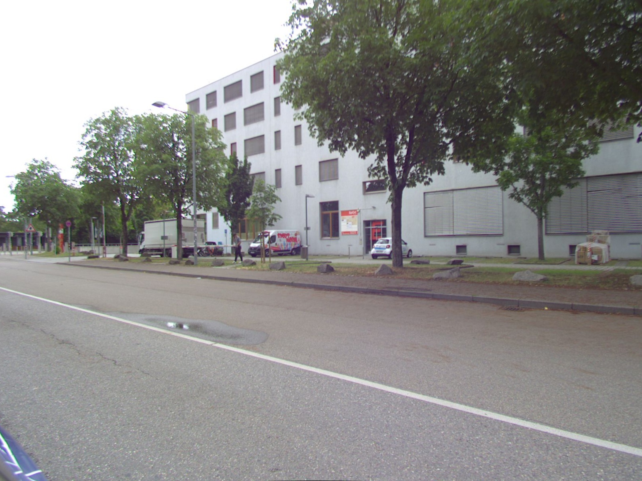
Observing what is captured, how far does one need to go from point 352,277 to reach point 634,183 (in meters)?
19.4

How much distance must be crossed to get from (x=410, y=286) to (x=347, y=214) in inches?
959

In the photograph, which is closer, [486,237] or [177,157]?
[177,157]

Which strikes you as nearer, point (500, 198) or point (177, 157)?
point (177, 157)

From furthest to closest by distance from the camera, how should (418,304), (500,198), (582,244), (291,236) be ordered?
1. (291,236)
2. (500,198)
3. (582,244)
4. (418,304)

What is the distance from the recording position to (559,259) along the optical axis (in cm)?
2377

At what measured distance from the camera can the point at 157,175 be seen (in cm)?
2424

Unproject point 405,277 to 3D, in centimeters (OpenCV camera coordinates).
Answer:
(289, 123, 1363)

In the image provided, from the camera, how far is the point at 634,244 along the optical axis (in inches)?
911

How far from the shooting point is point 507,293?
968cm

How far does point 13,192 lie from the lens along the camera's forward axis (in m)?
45.5

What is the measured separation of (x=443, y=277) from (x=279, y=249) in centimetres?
2557

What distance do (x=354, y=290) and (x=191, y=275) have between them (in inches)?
355

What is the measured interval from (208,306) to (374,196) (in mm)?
25901

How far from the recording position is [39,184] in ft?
135

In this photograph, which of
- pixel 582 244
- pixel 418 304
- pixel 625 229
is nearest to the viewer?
pixel 418 304

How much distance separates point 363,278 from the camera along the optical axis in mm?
14353

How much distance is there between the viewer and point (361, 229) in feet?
115

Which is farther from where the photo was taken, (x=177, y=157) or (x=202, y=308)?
(x=177, y=157)

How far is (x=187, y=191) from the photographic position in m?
26.0

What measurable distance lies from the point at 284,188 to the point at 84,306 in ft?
104

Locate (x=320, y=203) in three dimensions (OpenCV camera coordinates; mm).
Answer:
(-44, -3378, 38073)

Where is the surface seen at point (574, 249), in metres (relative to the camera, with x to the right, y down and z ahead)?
(15.93, 0.59, 25.24)
